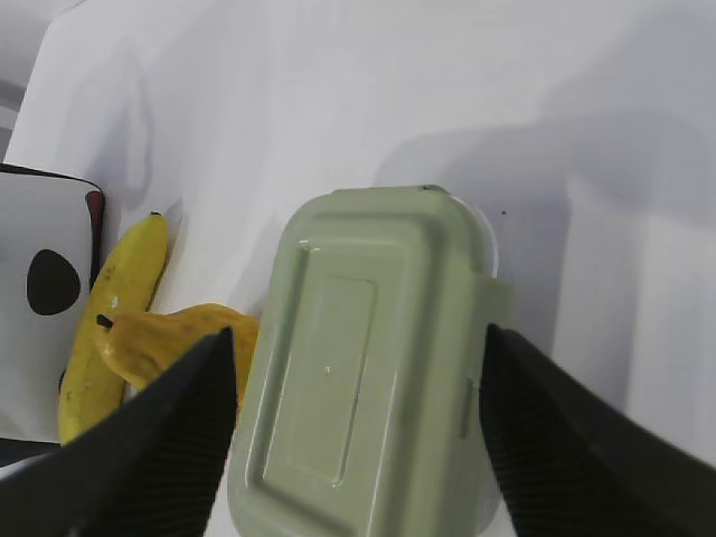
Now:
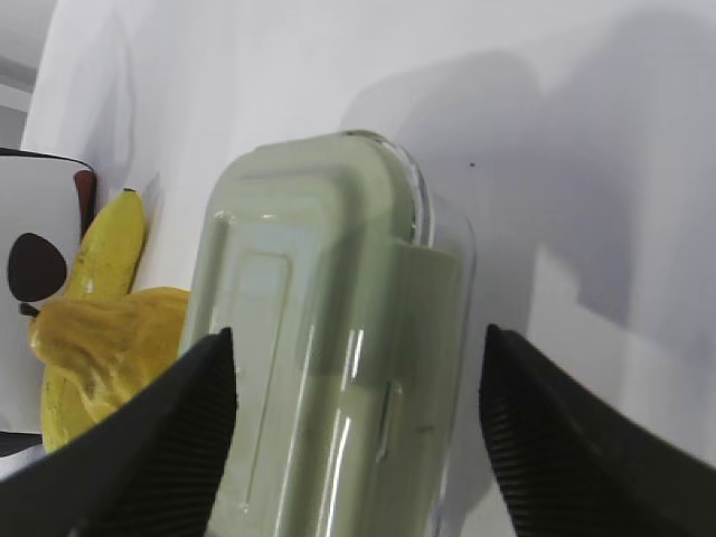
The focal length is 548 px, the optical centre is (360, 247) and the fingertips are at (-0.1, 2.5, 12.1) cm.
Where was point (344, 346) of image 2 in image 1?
[432, 352]
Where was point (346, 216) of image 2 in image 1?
[431, 253]
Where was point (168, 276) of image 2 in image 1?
[193, 294]
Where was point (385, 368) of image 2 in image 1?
[466, 369]
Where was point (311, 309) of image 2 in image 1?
[401, 323]
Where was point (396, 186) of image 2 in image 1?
[472, 231]
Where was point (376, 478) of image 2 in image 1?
[459, 453]
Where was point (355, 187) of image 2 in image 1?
[438, 231]
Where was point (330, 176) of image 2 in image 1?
[414, 221]
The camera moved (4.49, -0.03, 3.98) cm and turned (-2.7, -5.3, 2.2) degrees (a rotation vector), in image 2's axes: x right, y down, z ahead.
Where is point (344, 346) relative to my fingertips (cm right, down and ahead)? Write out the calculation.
Match in image 1: (432, 352)
Lens distortion: small
With the camera's turn undone = (432, 352) rotated by (2.7, 5.3, -2.2) degrees = (487, 323)
Shift in x = 487 - 344 = 143 px
Pixels from centre = 487 - 360 = 127 px
Depth = (focal length · move right - pixels from centre · move ahead) / shift = (548 · 4.49 - 127 · 3.98) / 143 = (2460.52 - 505.46) / 143 = 1955.06 / 143 = 13.7 cm
Right of the camera = (x - centre x) · depth / focal length = (344 - 360) · 13.7 / 548 = -0.4 cm
Down from the camera = (y - centre y) · depth / focal length = (346 - 247) · 13.7 / 548 = 2.5 cm
From the fingertips = (right, down, depth) - fingertips = (-0.4, 2.5, 13.7) - (-0.1, 2.5, 12.1) = (-0.3, 0.0, 1.6) cm
Would the fingertips close on that exact spot? maybe
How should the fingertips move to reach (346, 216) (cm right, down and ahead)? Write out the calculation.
Match in image 1: (431, 253)
Lens distortion: small
With the camera's turn undone = (431, 253) rotated by (2.7, 5.3, -2.2) degrees = (483, 223)
Shift in x = 483 - 346 = 137 px
Pixels from centre = 483 - 360 = 123 px
Depth = (focal length · move right - pixels from centre · move ahead) / shift = (548 · 4.49 - 123 · 3.98) / 137 = (2460.52 - 489.54) / 137 = 1970.98 / 137 = 14.4 cm
Right of the camera = (x - centre x) · depth / focal length = (346 - 360) · 14.4 / 548 = -0.4 cm
Down from the camera = (y - centre y) · depth / focal length = (216 - 247) · 14.4 / 548 = -0.8 cm
From the fingertips = (right, down, depth) - fingertips = (-0.4, -0.8, 14.4) - (-0.1, 2.5, 12.1) = (-0.3, -3.3, 2.3) cm
Would the fingertips close on that exact spot? no
